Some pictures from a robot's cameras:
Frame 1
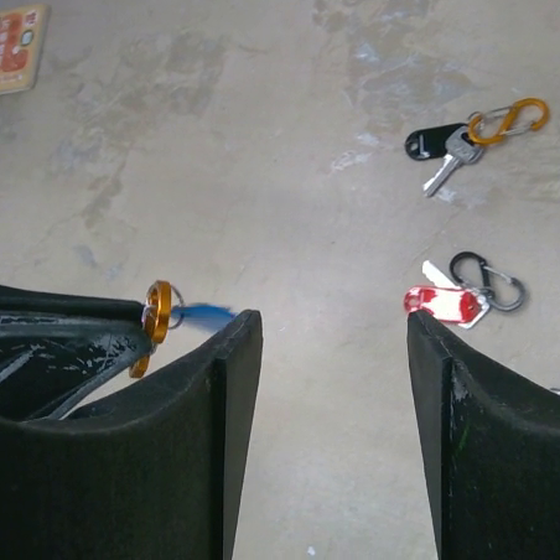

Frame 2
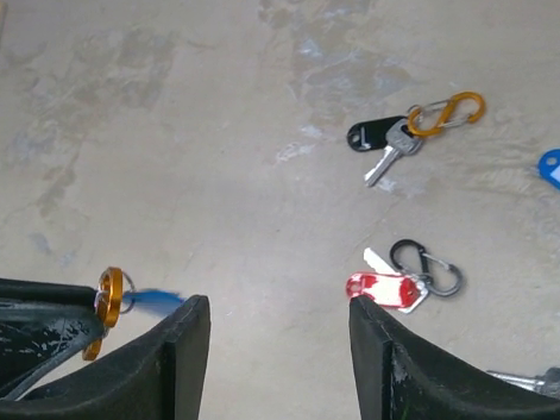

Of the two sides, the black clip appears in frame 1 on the right.
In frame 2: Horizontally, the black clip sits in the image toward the right.
